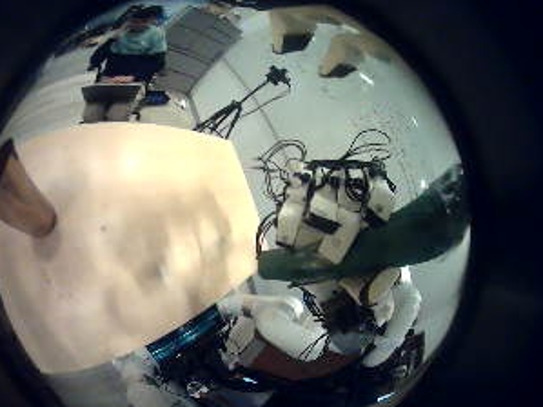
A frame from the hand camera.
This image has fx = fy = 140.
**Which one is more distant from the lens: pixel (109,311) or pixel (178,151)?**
pixel (178,151)

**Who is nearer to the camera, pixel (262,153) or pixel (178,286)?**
pixel (178,286)

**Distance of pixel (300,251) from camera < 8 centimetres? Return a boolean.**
false

